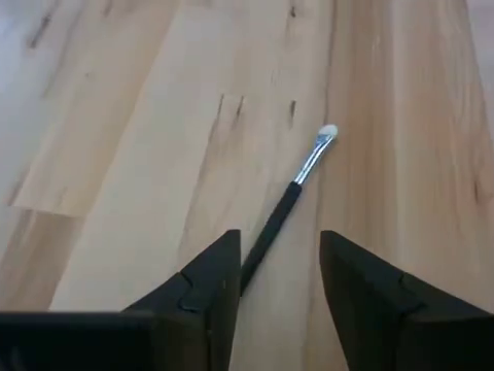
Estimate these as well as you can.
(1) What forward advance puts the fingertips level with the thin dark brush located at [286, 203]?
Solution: 1.5 inches.
